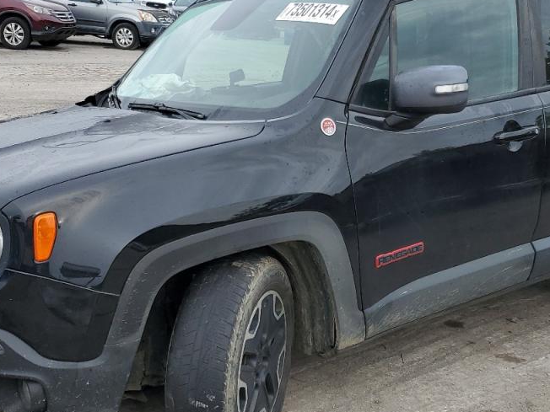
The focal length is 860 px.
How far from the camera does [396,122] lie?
3.42 metres

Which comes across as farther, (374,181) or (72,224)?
(374,181)

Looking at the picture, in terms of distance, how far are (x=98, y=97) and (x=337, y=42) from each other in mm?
1365

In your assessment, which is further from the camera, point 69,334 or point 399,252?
point 399,252

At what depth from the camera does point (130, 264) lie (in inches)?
108

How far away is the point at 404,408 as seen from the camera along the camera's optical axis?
3727 millimetres

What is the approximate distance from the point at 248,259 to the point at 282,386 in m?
0.55

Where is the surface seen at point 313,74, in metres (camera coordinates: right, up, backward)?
(0.15, 0.52, -3.45)

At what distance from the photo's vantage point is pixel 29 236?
268 cm

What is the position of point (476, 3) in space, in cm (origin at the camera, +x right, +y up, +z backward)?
(90, 91, -389)

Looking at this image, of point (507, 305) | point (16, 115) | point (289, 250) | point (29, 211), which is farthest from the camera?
point (16, 115)

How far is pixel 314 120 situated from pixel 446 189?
2.28 feet

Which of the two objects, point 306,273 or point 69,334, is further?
point 306,273

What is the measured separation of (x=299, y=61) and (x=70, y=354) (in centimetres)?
153

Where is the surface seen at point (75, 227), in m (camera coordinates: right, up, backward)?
(-0.62, -0.07, -2.69)

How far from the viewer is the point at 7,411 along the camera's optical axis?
2.79 m

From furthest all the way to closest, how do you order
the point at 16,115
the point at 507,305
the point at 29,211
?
the point at 16,115 > the point at 507,305 > the point at 29,211

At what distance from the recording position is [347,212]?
129 inches

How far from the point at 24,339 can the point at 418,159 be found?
1686 millimetres

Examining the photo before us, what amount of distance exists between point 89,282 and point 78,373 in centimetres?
30

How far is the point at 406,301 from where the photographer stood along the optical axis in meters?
3.54

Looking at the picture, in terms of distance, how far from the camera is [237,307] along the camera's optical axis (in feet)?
9.67

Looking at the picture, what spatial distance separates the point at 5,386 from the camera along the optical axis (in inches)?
110
